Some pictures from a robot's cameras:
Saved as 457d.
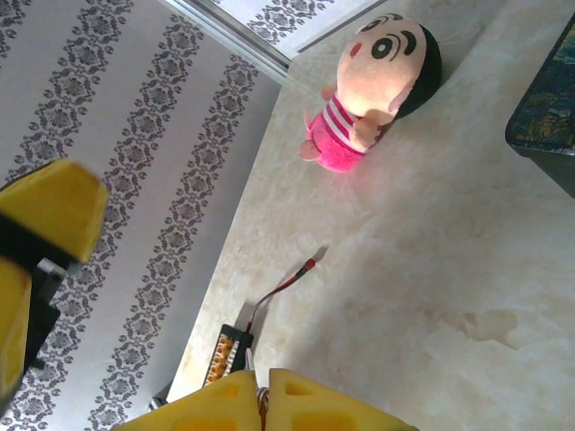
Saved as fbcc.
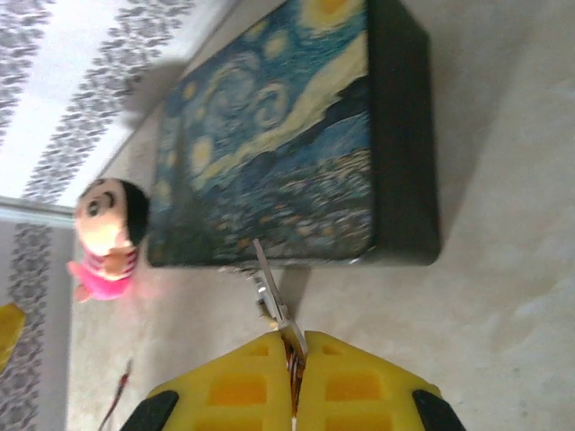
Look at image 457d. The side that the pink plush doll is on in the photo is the right.
